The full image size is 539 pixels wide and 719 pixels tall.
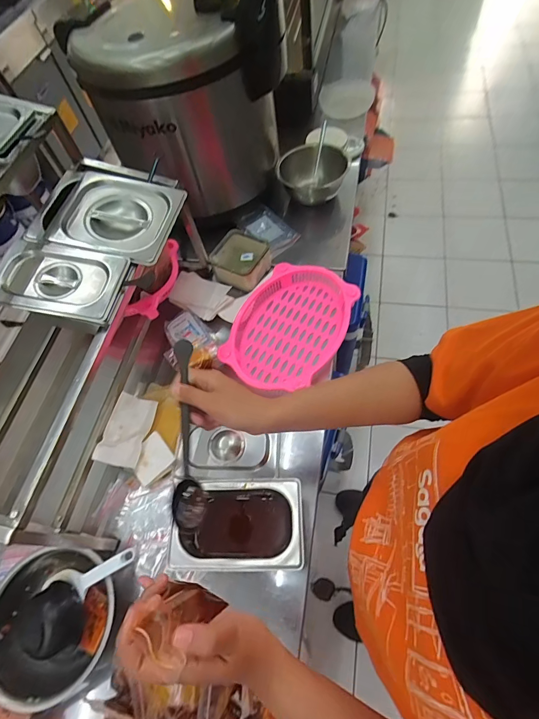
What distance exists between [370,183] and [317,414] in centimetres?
205.0

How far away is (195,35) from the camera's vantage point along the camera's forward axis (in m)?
1.016

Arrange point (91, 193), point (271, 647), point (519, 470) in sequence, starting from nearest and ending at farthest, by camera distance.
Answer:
point (519, 470) → point (271, 647) → point (91, 193)

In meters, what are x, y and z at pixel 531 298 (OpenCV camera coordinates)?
(1.200, -0.279, 1.700)

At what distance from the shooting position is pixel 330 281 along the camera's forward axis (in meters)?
0.759

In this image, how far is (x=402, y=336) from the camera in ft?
5.542

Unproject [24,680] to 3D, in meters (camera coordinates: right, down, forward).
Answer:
(-0.326, 0.427, 0.494)

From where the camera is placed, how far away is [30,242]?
55.7 cm

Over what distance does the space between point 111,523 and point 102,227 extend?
1.583ft

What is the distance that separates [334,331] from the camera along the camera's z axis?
72.7 centimetres

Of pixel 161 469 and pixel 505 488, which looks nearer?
pixel 505 488

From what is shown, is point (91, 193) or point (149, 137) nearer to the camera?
point (91, 193)

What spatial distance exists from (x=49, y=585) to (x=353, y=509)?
1001 mm

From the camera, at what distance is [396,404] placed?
449mm

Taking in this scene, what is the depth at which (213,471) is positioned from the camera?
24.80 inches

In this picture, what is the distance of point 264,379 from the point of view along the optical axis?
2.254ft

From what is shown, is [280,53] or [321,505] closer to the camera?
[280,53]

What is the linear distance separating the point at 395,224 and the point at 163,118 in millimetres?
1556

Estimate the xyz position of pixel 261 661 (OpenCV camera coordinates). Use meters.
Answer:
(-0.006, 0.249, 0.306)

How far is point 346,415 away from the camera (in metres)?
0.450

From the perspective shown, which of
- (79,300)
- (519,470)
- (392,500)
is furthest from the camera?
(79,300)

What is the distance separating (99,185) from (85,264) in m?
0.170

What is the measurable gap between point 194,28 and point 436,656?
1.353m
